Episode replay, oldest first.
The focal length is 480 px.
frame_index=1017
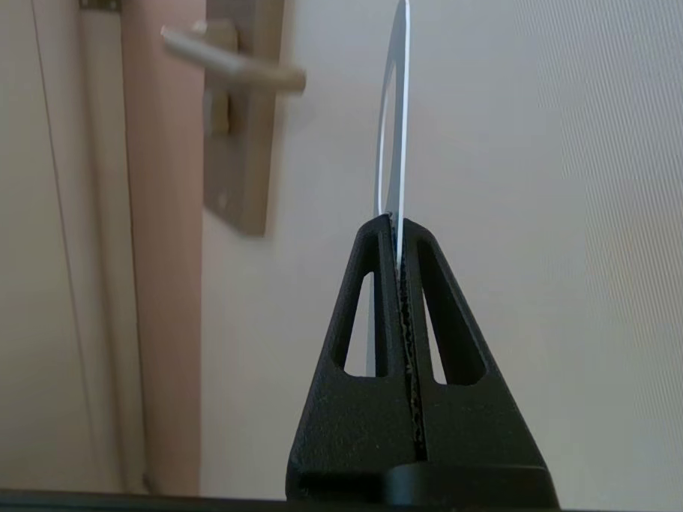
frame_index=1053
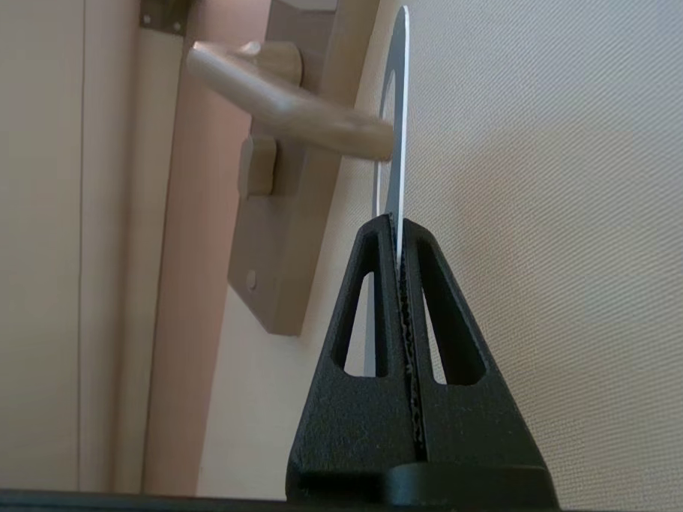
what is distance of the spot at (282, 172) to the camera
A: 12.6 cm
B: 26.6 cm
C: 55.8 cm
B: 26.6 cm
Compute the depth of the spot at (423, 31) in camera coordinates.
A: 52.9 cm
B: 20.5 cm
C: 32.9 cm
B: 20.5 cm
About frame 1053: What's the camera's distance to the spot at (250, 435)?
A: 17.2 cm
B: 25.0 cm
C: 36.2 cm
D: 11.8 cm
C: 36.2 cm
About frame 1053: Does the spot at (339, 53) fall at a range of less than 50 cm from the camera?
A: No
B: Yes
B: Yes
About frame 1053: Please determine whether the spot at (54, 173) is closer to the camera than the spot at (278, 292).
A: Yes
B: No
B: No
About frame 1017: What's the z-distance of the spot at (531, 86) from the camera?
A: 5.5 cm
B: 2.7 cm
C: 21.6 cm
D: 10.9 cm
C: 21.6 cm
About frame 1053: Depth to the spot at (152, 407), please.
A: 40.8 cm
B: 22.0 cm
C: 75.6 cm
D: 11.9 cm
C: 75.6 cm
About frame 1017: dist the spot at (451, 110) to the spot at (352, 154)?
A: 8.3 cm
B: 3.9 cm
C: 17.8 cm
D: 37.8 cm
A: 8.3 cm
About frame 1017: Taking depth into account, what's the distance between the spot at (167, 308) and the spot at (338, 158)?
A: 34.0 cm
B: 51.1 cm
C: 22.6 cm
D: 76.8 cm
B: 51.1 cm
